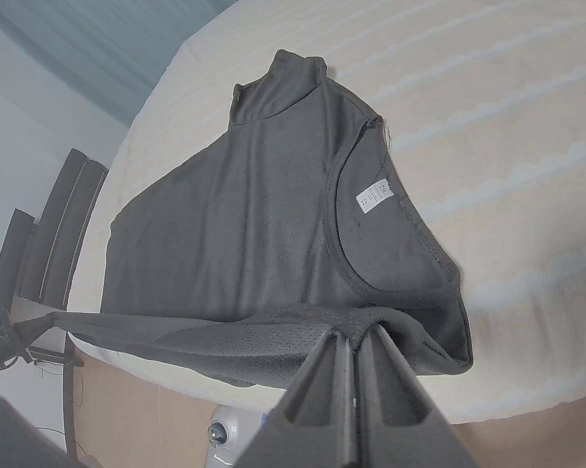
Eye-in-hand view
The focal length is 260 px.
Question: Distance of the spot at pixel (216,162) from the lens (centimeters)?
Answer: It's roughly 38.4 centimeters from the lens.

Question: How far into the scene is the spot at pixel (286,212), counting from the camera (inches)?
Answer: 10.6 inches from the camera.

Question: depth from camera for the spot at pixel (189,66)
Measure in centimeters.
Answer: 80.9 centimeters from the camera.

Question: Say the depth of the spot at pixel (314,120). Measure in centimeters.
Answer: Estimated at 29.3 centimeters.

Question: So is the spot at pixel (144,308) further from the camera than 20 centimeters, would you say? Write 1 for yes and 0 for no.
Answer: 1

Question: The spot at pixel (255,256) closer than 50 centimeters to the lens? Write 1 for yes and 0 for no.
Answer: 1

